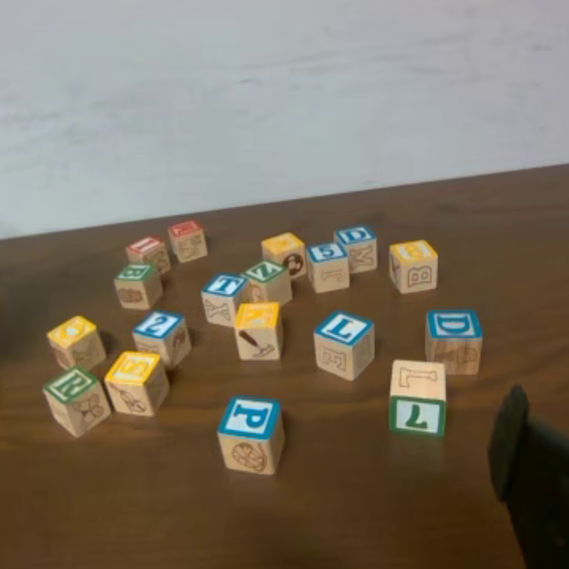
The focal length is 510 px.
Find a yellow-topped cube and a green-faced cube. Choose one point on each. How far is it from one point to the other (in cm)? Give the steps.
Yellow-topped cube: at (258, 318), depth ≈ 36.7 cm
Green-faced cube: at (75, 394), depth ≈ 32.9 cm
Difference across the image ≈ 12.8 cm
Depth difference = 36.7 − 32.9 = 3.8 cm
Total distance = √(difference across the image² + depth difference²) = √(12.8² + 3.8²) = 13.4 cm
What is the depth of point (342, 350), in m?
0.335
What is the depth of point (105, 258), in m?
0.562
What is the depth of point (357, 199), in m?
0.585
